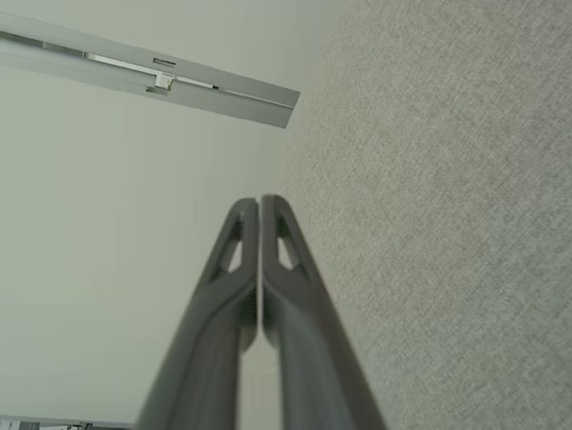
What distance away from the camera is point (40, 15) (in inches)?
25.24

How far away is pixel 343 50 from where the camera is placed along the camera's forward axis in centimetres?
35.8

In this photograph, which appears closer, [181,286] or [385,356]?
[385,356]

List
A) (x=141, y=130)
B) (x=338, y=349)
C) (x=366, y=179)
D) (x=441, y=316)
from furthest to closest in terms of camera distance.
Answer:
(x=141, y=130)
(x=366, y=179)
(x=441, y=316)
(x=338, y=349)

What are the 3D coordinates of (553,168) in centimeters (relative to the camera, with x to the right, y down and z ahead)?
(9.3, -1.7, 17.0)

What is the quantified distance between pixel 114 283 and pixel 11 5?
607mm

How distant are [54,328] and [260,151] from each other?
0.66 metres

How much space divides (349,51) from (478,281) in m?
0.21

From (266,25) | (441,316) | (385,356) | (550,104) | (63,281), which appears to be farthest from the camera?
(63,281)

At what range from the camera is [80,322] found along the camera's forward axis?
1.08 m

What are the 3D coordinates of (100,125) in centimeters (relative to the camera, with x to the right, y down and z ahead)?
(-32.1, -15.4, 77.8)

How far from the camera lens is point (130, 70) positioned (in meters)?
0.72

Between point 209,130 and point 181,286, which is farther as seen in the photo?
point 181,286

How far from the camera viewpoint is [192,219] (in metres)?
0.94

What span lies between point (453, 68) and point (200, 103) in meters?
0.62

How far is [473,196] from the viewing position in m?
0.20

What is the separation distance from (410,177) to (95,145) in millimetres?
695

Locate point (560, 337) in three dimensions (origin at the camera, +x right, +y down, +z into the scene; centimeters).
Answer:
(8.8, 3.9, 16.2)

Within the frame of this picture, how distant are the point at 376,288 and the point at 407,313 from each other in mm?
28

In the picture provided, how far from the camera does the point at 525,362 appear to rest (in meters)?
0.17

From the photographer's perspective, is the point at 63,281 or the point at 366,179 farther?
the point at 63,281

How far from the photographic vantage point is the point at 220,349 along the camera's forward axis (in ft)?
0.23

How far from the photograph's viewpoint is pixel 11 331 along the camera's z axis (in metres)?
1.06
